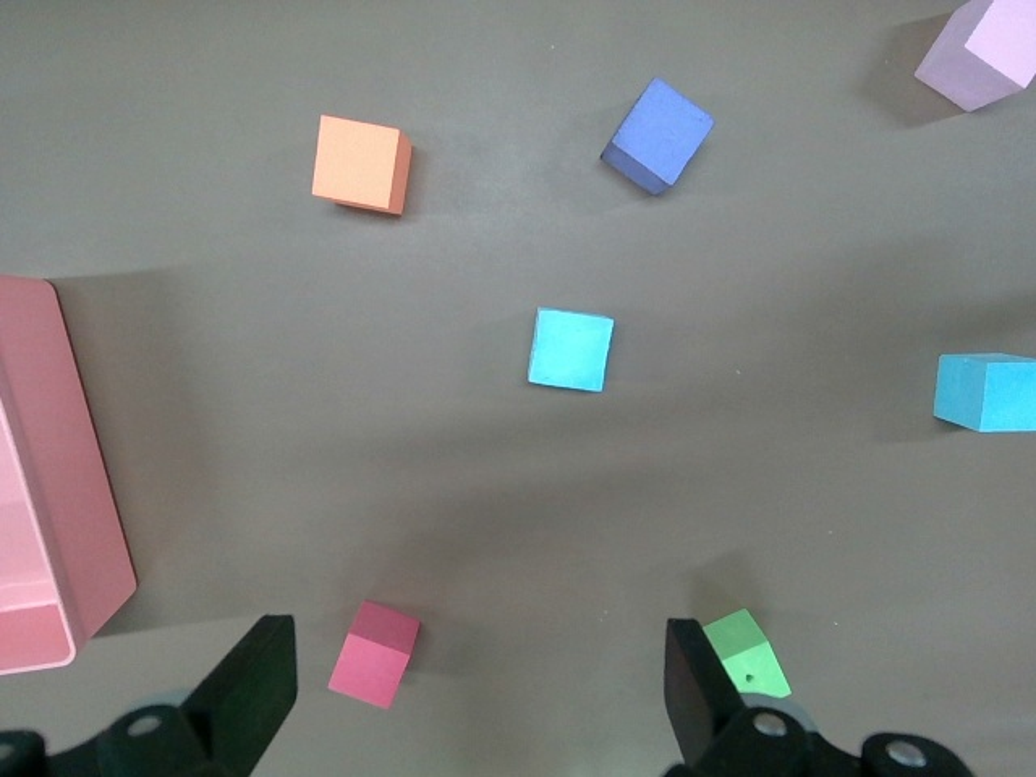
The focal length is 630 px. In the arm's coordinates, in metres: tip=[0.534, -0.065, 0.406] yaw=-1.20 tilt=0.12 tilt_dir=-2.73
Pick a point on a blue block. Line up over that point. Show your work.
Blue block: pixel (664, 130)
Going straight down, the gripper lands at: (509, 370)
Gap right in the picture: about 0.123 m
Gap up in the picture: about 0.192 m
Picture right, in the arm's axes = (cos(yaw), sin(yaw)) = (cos(-1.20), sin(-1.20)) = (0.362, -0.932)
Picture up, in the arm's axes = (-sin(yaw), cos(yaw)) = (0.932, 0.362)
Move = gap right * picture right + gap up * picture up = 0.123 * (0.362, -0.932) + 0.192 * (0.932, 0.362) = (0.223, -0.045) m
Target = tip + move = (0.534, -0.065) + (0.223, -0.045) = (0.757, -0.110) m
Length of the move = sqrt(0.223^2 + (-0.045)^2) = 0.227 m
Lined up to begin with (within 0.02 m)? 0.227 >= 0.02, so no
